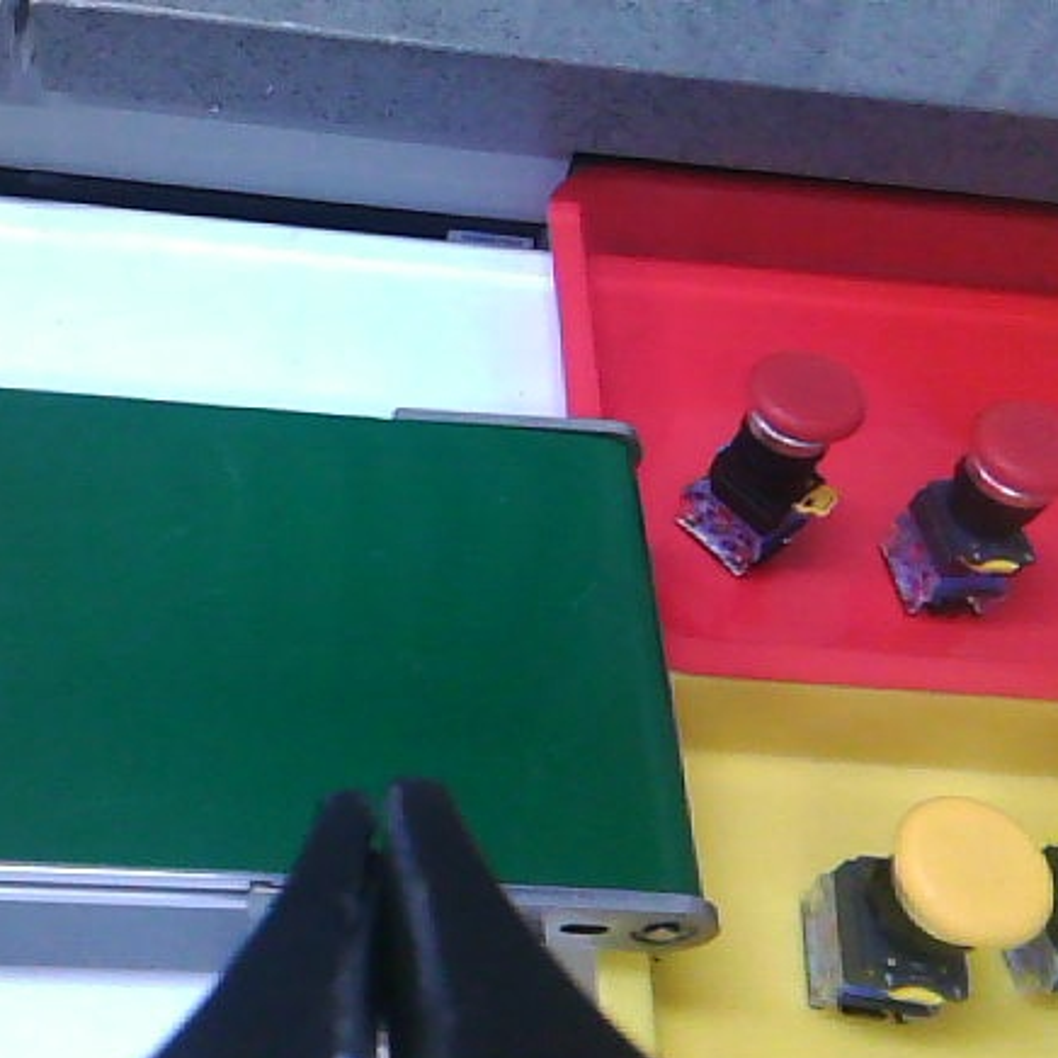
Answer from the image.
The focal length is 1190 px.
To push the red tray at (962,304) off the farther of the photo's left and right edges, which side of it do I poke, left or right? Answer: right
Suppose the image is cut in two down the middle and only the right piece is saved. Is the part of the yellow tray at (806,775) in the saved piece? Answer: yes
